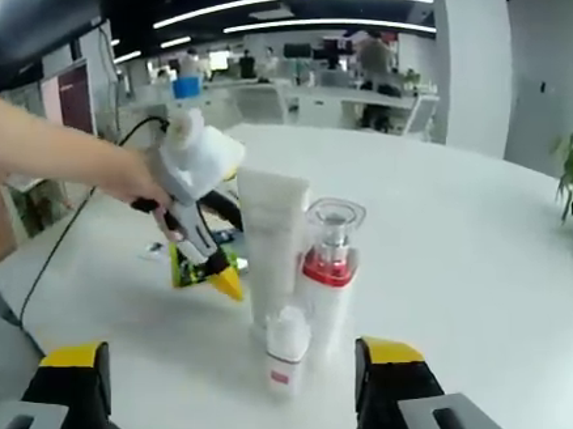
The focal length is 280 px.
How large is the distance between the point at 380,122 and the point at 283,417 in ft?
11.497

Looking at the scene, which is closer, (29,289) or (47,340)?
(47,340)

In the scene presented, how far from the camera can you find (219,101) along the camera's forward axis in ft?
8.333

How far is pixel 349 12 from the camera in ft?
12.942

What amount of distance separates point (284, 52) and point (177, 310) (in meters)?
5.241

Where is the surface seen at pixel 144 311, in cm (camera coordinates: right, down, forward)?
(-17.5, 12.5, 30.2)

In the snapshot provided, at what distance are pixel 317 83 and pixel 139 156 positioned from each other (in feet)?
13.976

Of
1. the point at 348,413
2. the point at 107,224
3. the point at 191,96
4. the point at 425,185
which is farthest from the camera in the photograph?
the point at 191,96

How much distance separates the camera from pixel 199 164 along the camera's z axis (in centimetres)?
23.8

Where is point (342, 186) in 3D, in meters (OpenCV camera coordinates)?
(0.128, -0.064, 0.623)

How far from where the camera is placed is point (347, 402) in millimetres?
214

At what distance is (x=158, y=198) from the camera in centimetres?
26.1

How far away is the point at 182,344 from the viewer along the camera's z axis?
0.871 ft

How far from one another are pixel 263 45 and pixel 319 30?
3.598 ft

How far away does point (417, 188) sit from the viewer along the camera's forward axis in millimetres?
620

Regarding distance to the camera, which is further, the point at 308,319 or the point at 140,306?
the point at 140,306

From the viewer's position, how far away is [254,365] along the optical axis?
25.0 centimetres

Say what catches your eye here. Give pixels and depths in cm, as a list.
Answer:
- pump bottle [326,267]: 19.2 cm
- sachet [200,262]: 28.2 cm
- small white bottle [283,352]: 17.3 cm
- squeeze tube [272,241]: 20.5 cm
